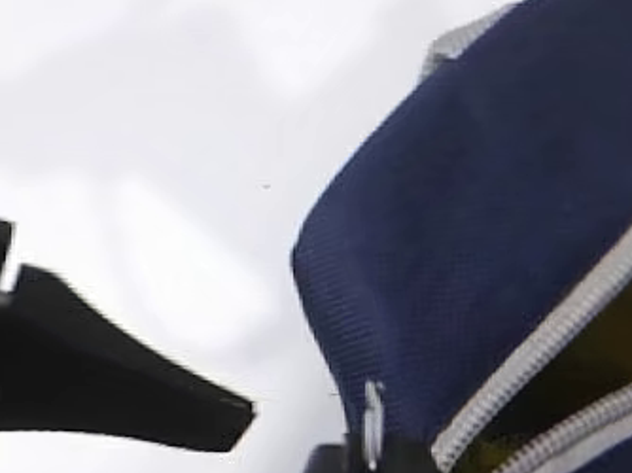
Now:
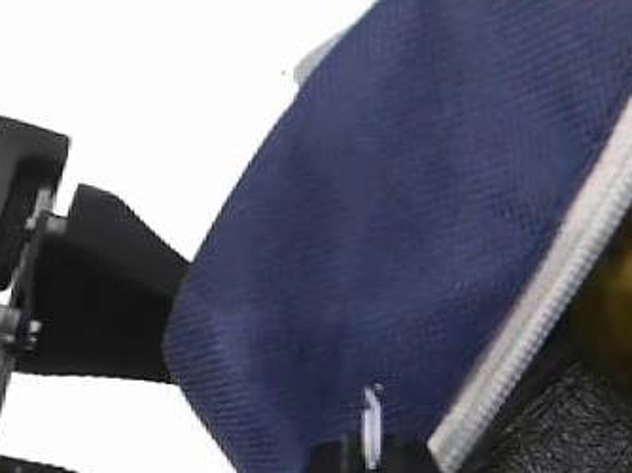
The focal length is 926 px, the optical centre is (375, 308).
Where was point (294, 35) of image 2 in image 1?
[285, 161]
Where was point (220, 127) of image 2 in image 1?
[221, 240]
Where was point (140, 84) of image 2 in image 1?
[150, 204]
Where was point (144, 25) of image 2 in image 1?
[153, 153]
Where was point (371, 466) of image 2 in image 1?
on the gripper
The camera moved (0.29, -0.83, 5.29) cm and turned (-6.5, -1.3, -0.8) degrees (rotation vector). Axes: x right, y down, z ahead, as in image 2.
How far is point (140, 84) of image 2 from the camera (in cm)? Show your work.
Match in image 1: (150, 204)
Lens distortion: small
Without the rotation = (150, 204) rotated by (6.5, 1.3, 0.8) degrees = (170, 94)
Disparity in x = 170 - 140 = 30 px
Pixels from centre = 170 - 375 = -205 px
Depth = (focal length * move right - pixels from centre * move ahead) / disparity = (926 * 0.29 - (-205) * 5.29) / 30 = (268.54 - (-1084.45)) / 30 = 1352.99 / 30 = 45.1 cm
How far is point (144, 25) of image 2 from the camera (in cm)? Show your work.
Match in image 1: (153, 153)
Lens distortion: small
Without the rotation = (153, 153) rotated by (6.5, 1.3, 0.8) degrees = (173, 41)
Disparity in x = 173 - 144 = 29 px
Pixels from centre = 173 - 375 = -202 px
Depth = (focal length * move right - pixels from centre * move ahead) / disparity = (926 * 0.29 - (-202) * 5.29) / 29 = (268.54 - (-1068.58)) / 29 = 1337.12 / 29 = 46.1 cm
